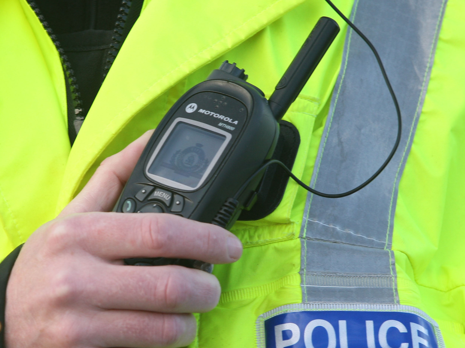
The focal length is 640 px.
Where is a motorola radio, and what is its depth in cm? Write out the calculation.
Location: (217, 144)
Edge pixels: (125, 262), (331, 19)
Size in pixels = √((331 − 125)² + (262 − 19)²) = 319 px
Actual size ≈ 16.5 cm
Distance = focal length × actual size ÷ size in pixels = 640 × 16.5 ÷ 319 = 33.1 cm
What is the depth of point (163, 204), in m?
0.32
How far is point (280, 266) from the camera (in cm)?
34.6
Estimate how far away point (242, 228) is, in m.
0.36
